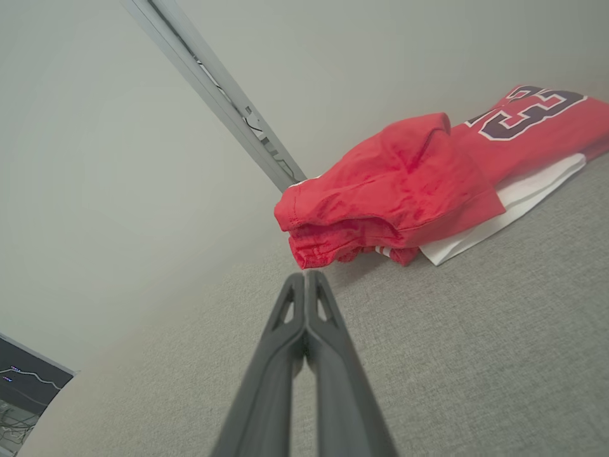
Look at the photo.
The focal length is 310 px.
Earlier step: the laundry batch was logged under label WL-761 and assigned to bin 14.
Camera distance of the garment at (403, 185)? Measure in metres. Roughly is fine. Leave out the unit.
Answer: 0.27
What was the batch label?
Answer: The laundry batch label was WL-761.
How far would I have to move to get from the spot at (160, 325) to the spot at (307, 59) in a straight line? Measure in metres. Roughly is fine. Leave out the unit.
Answer: 0.56
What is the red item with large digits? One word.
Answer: Jersey
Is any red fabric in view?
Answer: Yes, there is.
Please report how much more distance separates the camera from the spot at (307, 59) than from the spot at (516, 194). Measure in metres. Roughly is fine. Leave out the unit.
Answer: 0.39
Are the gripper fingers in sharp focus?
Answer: No, the gripper fingers look blurry, especially toward the bottom of the photo.
